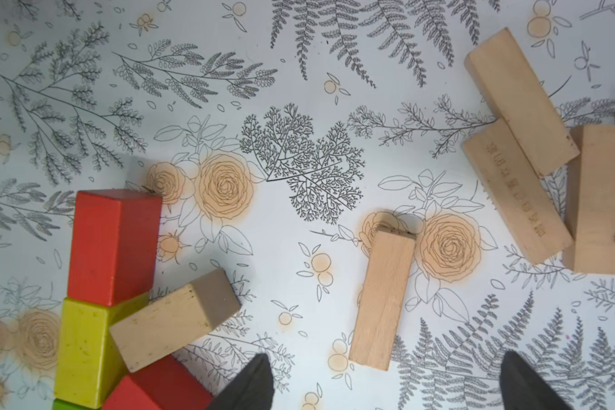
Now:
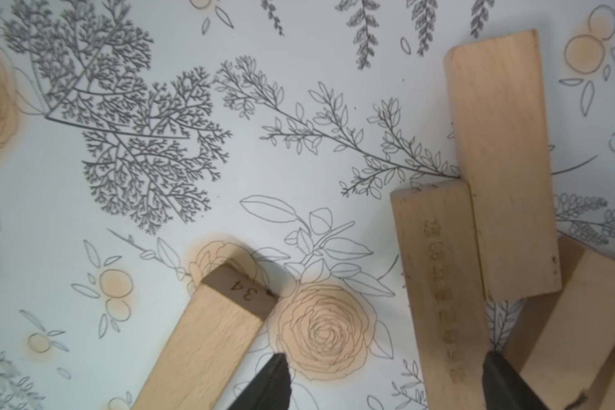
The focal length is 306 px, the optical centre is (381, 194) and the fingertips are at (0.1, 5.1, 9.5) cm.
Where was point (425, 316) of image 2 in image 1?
[506, 200]
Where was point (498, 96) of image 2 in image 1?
[501, 66]
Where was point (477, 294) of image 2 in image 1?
[532, 175]
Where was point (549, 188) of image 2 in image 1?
[550, 104]
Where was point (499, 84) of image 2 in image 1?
[499, 60]
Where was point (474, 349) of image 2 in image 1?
[545, 209]
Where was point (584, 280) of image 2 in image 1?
[591, 142]
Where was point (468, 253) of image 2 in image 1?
[518, 154]
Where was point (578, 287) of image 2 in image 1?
[589, 147]
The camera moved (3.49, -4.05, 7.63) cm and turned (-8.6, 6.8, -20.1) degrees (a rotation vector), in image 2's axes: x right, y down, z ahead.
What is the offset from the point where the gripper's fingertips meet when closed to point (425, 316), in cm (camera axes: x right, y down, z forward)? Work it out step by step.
Same point in image 1: (506, 200)
Lens distortion: small
With the camera's turn undone = (506, 200) rotated by (8.6, -6.8, 20.1) degrees = (465, 190)
Disparity in y = 190 - 316 = -126 px
Pixels from centre = 190 - 194 = -4 px
Depth = (focal length * move down - pixels from centre * move ahead) / disparity = (306 * (-4.05) - (-4) * 7.63) / (-126) = (-1239.3 - (-30.52)) / (-126) = -1208.78 / (-126) = 9.6 cm
Right of the camera: about 1.4 cm
Down from the camera: about 3.6 cm
From the fingertips = (right, down, depth) - fingertips = (1.4, 3.6, 9.6) - (0.1, 5.1, 9.5) = (1.3, -1.5, 0.1) cm
Between the fingers? maybe
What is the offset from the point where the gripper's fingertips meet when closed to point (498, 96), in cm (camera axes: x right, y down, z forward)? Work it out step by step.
Same point in image 1: (501, 66)
Lens distortion: small, but non-square pixels can throw off triangulation
Depth by eye: about 9.2 cm
Right of the camera: about 3.5 cm
Down from the camera: about -2.8 cm
From the fingertips = (right, down, depth) - fingertips = (3.5, -2.8, 9.2) - (0.1, 5.1, 9.5) = (3.4, -7.9, -0.3) cm
Between the fingers? no
